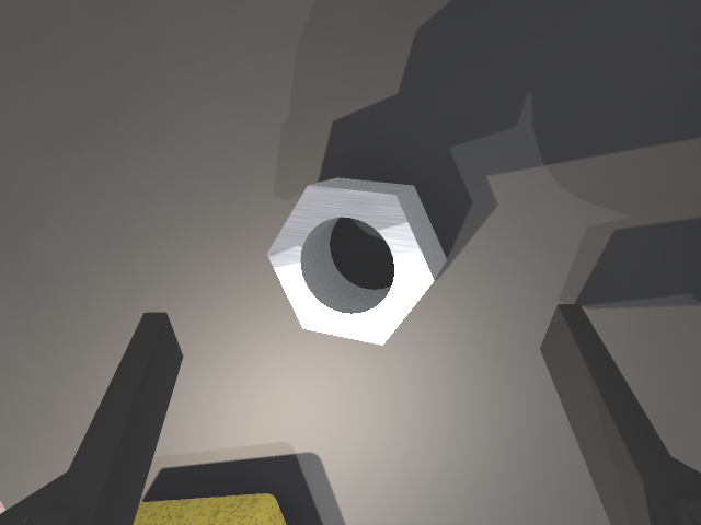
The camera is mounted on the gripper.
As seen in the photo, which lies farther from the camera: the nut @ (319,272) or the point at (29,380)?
The point at (29,380).
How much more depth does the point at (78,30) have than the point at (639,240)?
3.8 centimetres.
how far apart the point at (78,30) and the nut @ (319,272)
11.1 centimetres.
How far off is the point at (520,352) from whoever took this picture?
13.2 centimetres.
